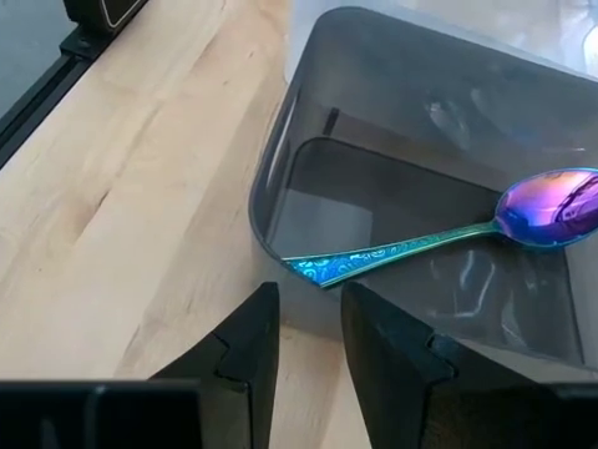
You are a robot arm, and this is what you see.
> what is distance of the spot at pixel (x=535, y=36) to the camera
1: 25.5 cm
2: 37.1 cm
2
> how far behind the spot at pixel (x=113, y=418), depth-wise, is the spot at pixel (x=323, y=67)?
1: 17.2 cm
2: 28.3 cm
1
> What depth would a depth sensor at the camera report for the spot at pixel (x=13, y=131)?
1: 21.1 cm
2: 10.8 cm
1
> Looking at this photo, what's the depth of the spot at pixel (x=507, y=344)?
1: 21.4 cm
2: 98.6 cm
3: 46.0 cm
1
> What's the distance to the spot at pixel (x=132, y=38) from the camera position?
1: 103.3 cm
2: 203.6 cm
3: 52.4 cm
4: 26.6 cm
4
> Estimate the distance from the camera to the spot at pixel (x=395, y=97).
1: 8.3 cm
2: 22.7 cm
3: 13.8 cm
2
